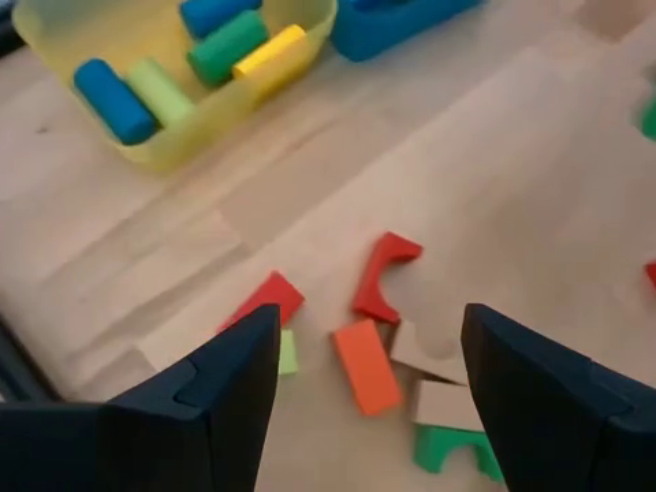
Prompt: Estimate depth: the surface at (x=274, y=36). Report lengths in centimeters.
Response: 37.0 centimeters

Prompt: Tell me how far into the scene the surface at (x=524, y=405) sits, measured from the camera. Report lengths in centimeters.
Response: 7.7 centimeters

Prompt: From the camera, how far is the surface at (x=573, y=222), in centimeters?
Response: 38.1 centimeters

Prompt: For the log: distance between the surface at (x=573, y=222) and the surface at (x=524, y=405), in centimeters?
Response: 35.4 centimeters

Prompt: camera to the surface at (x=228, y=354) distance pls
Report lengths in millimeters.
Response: 76 millimeters

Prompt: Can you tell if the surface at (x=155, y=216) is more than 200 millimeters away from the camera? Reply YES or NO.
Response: YES

